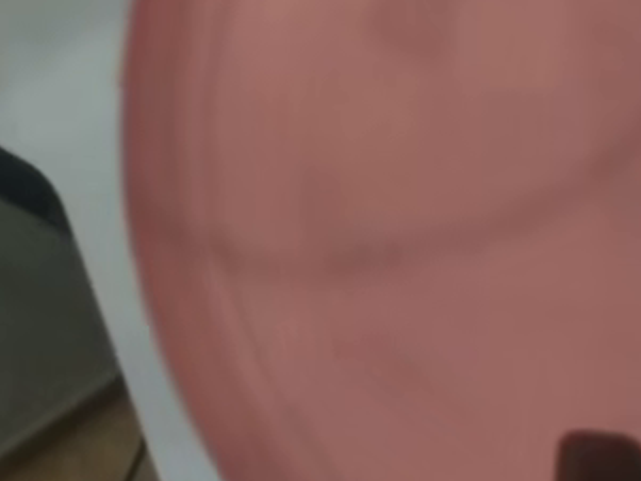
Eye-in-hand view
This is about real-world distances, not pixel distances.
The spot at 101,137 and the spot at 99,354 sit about 93.5 cm from each other.
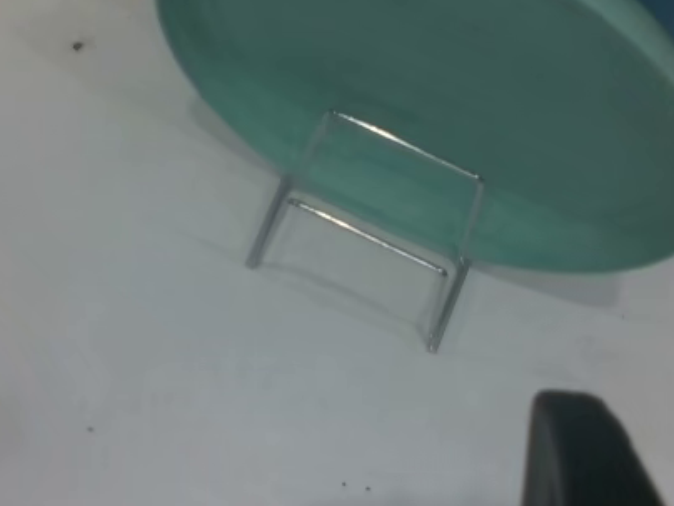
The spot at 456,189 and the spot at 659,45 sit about 14.8 cm from each other.
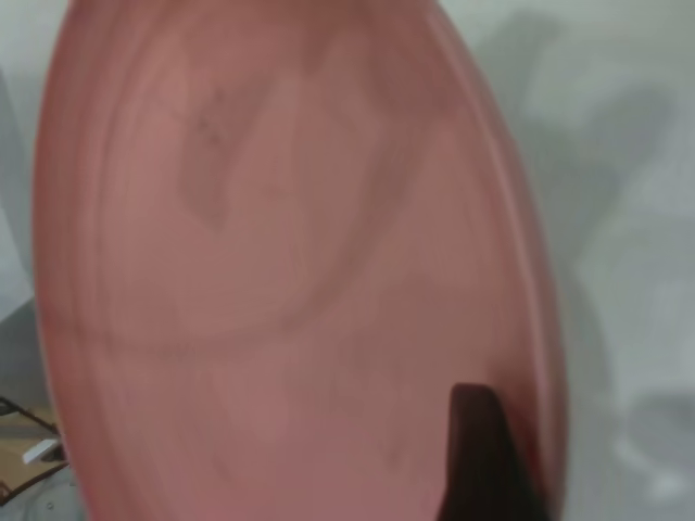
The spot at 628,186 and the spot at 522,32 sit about 9.8 cm from each other.
